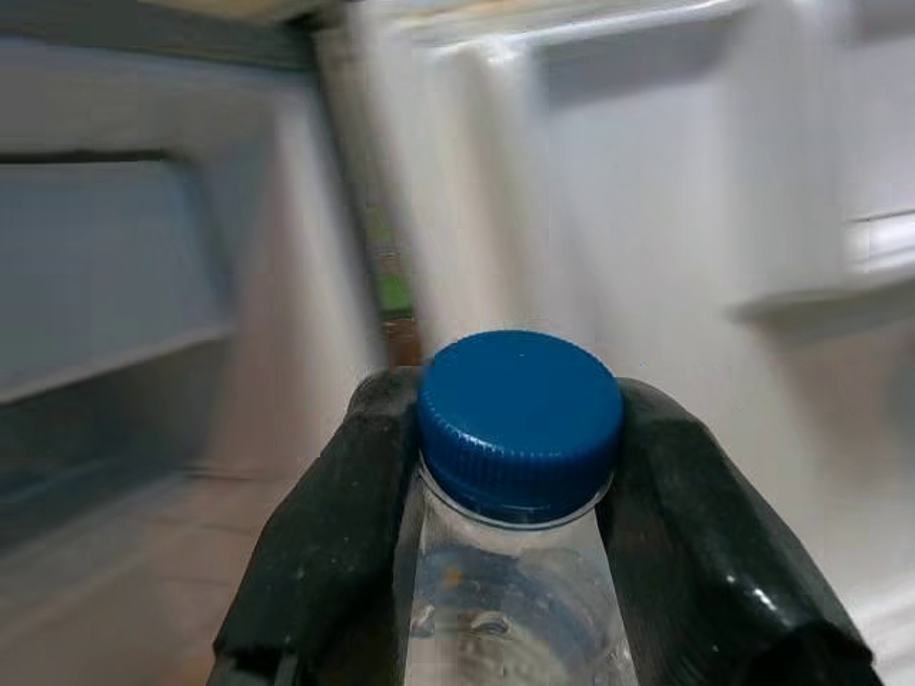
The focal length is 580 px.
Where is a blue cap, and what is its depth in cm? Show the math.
Location: (519, 410)
Endpoints: (418, 407), (615, 446)
Apparent size = √((615 − 418)² + (446 − 407)²) = 201 px
Actual size ≈ 2.6 cm
Depth = focal length × actual size ÷ apparent size = 580 × 2.6 ÷ 201 = 7.5 cm
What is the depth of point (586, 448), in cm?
7.2
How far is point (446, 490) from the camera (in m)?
0.076
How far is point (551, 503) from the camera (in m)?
0.073
